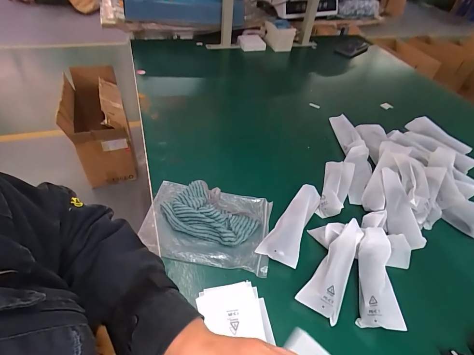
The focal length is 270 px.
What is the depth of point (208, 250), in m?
0.434
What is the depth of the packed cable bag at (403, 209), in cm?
48.3
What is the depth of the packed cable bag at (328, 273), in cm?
39.8
